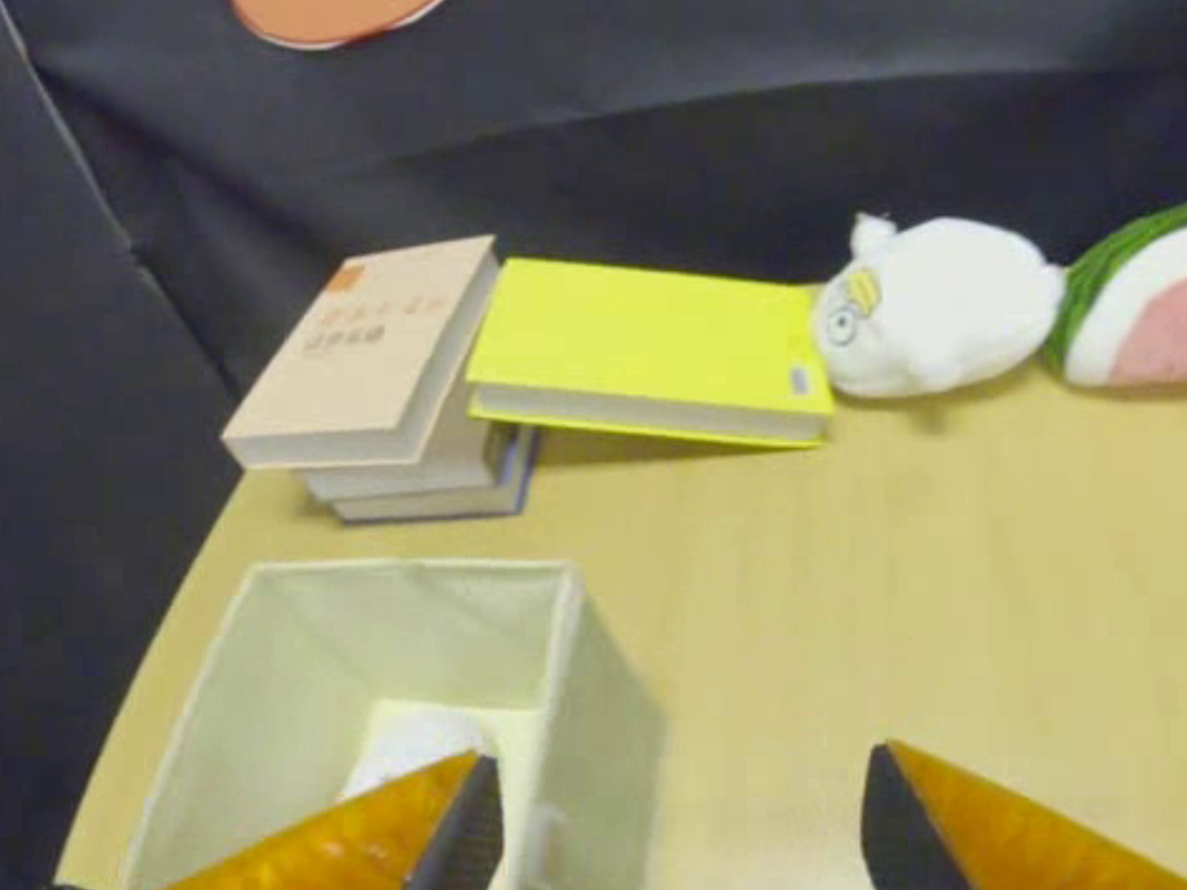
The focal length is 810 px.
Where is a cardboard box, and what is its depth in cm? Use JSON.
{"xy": [393, 662], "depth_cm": 41.7}
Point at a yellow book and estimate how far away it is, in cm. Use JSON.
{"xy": [672, 355], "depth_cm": 58.1}
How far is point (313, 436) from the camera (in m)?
0.506
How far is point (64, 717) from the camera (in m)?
0.692
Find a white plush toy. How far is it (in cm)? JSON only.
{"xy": [939, 305], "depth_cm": 53.2}
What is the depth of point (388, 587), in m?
0.363
